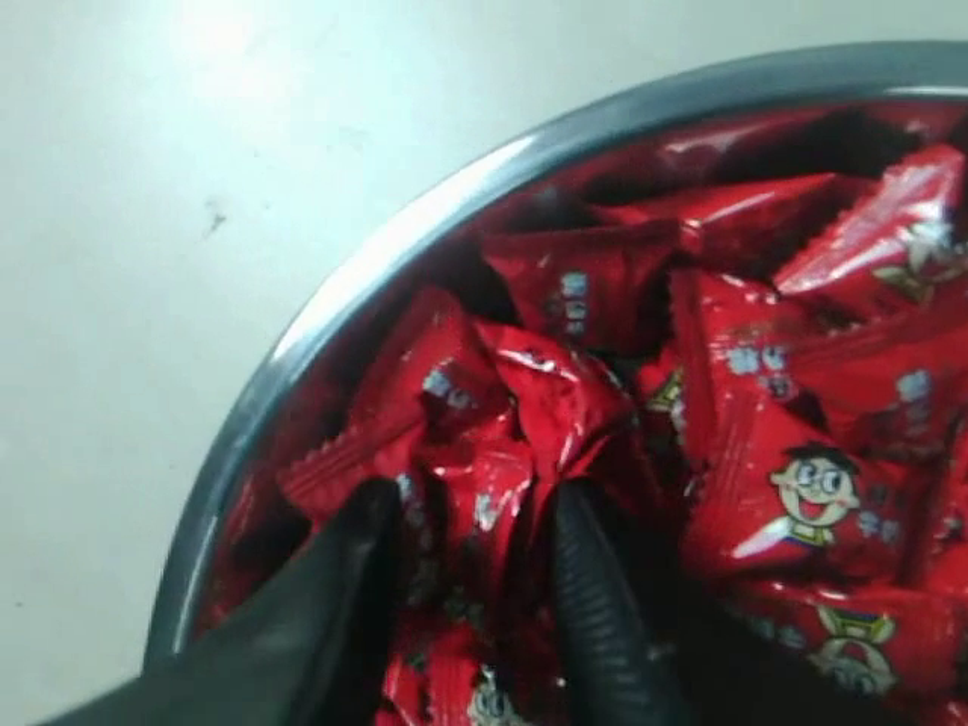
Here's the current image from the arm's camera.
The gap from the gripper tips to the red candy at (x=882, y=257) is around 7 centimetres.
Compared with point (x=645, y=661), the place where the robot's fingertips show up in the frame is higher.
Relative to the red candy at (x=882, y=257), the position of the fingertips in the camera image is lower.
